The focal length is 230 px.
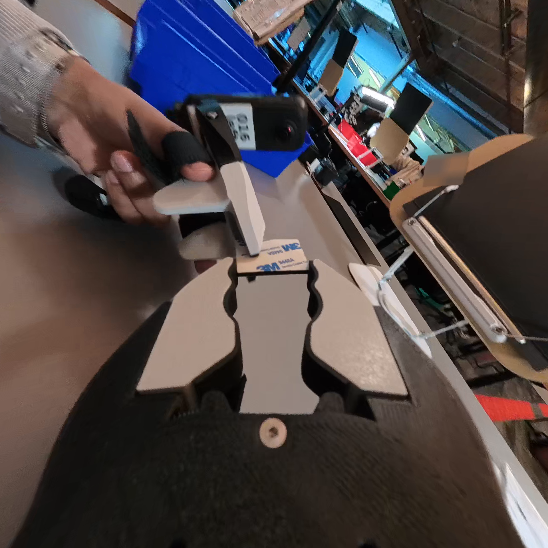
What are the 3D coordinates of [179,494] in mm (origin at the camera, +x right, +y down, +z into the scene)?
(-17, 40, 42)

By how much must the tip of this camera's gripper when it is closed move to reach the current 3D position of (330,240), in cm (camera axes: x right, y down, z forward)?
(12.1, -6.4, 34.7)

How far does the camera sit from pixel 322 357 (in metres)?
0.072

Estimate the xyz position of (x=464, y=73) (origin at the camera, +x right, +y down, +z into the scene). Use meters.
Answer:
(4.085, -4.306, 4.937)

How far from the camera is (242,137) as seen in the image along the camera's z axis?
0.724 ft

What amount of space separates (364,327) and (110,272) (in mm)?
181

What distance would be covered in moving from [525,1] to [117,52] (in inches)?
231.79

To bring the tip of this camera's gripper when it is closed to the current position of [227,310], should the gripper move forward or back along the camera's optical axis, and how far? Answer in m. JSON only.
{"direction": "back", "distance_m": 0.051}

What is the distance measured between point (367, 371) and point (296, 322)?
0.209m

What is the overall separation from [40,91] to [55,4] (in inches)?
13.91

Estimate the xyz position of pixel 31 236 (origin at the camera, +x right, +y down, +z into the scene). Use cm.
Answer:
(-16.3, -2.5, 15.5)

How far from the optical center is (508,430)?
273.1 centimetres

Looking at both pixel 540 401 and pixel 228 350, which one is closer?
pixel 228 350

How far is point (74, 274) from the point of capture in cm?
15.8

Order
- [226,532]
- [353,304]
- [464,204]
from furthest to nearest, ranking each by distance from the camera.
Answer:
[464,204] → [353,304] → [226,532]

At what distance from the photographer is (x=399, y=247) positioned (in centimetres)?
261.8

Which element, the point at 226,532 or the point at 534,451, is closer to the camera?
the point at 226,532

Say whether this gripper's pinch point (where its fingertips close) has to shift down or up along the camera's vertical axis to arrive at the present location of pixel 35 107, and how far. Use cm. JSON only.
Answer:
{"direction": "up", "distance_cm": 10.5}

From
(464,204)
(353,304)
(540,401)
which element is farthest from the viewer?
(540,401)

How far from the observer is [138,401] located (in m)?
0.060

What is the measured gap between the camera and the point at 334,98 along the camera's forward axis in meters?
3.436

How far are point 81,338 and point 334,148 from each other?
2.438 metres

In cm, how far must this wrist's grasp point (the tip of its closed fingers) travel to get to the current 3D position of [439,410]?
10.5

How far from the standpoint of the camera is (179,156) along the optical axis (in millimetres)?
140

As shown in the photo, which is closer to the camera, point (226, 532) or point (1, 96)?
point (226, 532)

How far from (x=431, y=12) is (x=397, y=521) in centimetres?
783.6

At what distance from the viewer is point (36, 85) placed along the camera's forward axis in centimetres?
15.0
